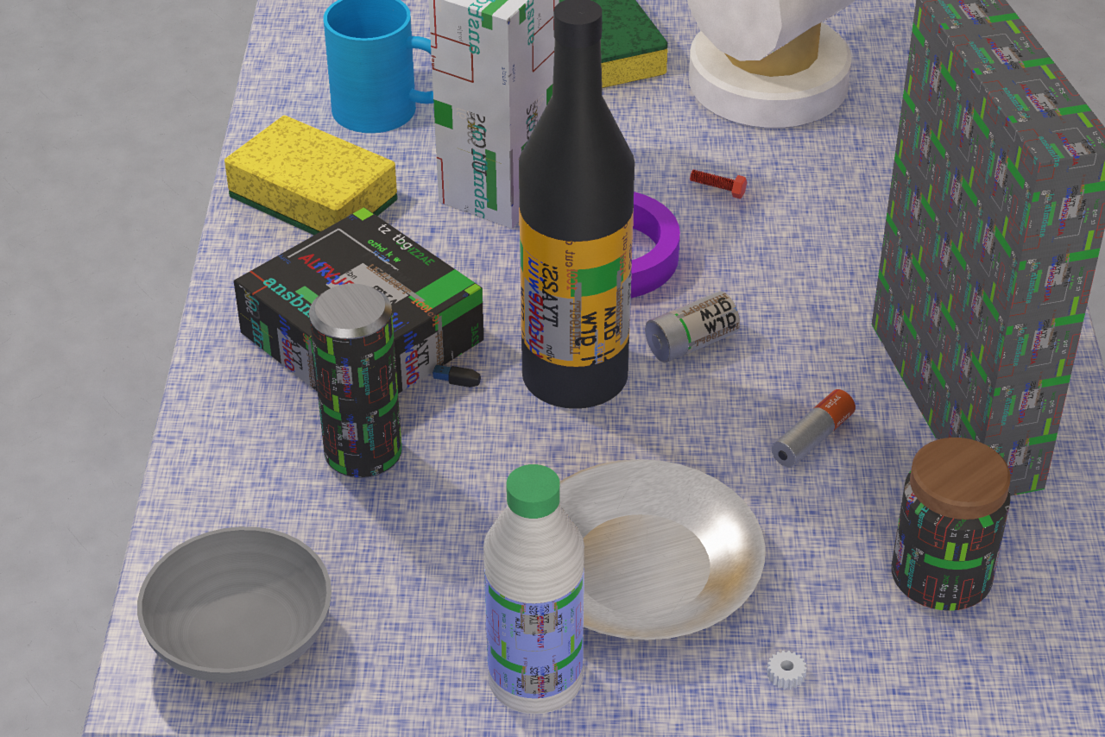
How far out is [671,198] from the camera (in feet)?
5.26

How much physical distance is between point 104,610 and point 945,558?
1.13m

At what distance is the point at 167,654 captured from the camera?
1.21 metres

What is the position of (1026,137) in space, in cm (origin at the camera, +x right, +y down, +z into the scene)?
(27.6, -13.5, 118.3)

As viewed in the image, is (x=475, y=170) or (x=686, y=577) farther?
(x=475, y=170)

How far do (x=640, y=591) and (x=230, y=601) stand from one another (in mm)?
260

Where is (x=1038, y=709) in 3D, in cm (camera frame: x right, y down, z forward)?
(29.4, 20.6, 122.8)

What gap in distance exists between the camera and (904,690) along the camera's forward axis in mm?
1239

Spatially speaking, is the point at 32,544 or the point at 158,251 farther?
the point at 158,251

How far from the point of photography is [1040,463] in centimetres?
134.5

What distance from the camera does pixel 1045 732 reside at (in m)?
1.22

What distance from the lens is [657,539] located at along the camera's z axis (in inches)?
52.21

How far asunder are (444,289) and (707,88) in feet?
1.17

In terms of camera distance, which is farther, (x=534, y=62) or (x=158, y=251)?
(x=158, y=251)

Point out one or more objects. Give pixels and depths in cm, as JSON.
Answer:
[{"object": "gear", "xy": [787, 664], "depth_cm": 124.8}, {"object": "box", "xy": [379, 261], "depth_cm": 146.4}]

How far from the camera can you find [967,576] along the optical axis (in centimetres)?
125.7

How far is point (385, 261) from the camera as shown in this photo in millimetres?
1465

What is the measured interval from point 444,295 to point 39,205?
134.2 cm
